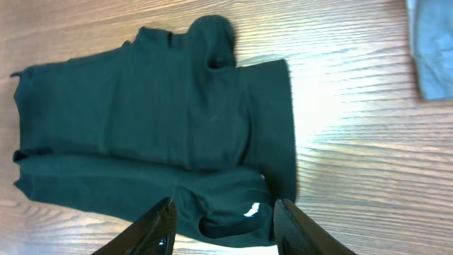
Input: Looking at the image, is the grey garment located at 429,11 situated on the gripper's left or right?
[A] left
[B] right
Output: B
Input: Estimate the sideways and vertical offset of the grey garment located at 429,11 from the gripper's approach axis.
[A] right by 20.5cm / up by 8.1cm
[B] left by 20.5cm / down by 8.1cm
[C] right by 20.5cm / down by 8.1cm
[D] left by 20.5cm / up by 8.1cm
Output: A
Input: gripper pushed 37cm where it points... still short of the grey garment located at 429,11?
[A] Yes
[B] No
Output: B
